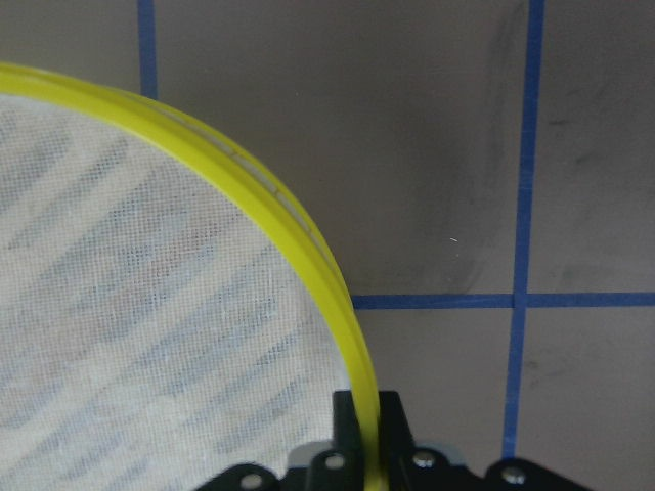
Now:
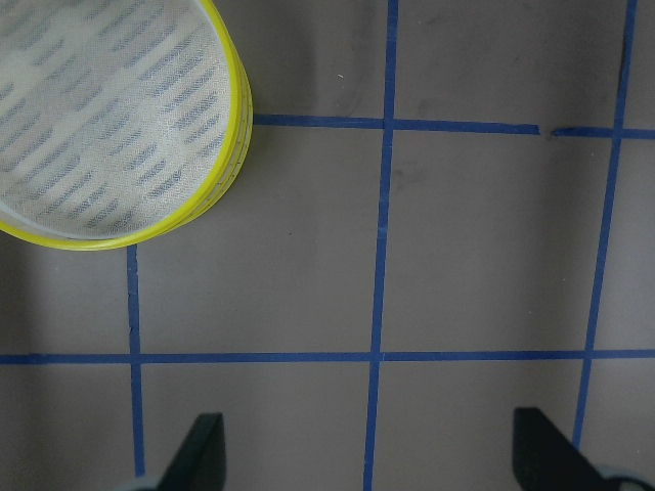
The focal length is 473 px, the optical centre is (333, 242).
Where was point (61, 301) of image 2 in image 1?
out of view
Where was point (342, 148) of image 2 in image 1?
[454, 336]
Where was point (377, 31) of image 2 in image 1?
[505, 177]
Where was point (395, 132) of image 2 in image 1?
[529, 311]
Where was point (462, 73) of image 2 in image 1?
[623, 227]
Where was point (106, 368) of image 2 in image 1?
out of view
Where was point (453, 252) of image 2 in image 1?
[605, 463]
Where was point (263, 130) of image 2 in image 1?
hidden
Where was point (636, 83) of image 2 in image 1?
out of view
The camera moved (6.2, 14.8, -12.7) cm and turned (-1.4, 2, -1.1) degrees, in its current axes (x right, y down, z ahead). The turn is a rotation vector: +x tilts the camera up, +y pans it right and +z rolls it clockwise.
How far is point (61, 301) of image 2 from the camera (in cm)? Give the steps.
Match in image 1: out of view, so can't triangulate
Depth ≈ 45.7 cm
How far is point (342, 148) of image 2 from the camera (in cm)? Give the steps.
Match in image 1: (454, 336)
Lens distortion: small
Without the rotation = (454, 336) rotated by (1.4, -2, 1.1) degrees = (434, 325)
Disparity in y = 325 - 148 = 177 px
Pixels from centre = 325 - 242 = 83 px
Depth = (focal length · move down - pixels from centre · move ahead) / disparity = (473 · 14.8 - 83 · (-12.7)) / 177 = (7000.4 - (-1054.1)) / 177 = 8054.5 / 177 = 45.5 cm
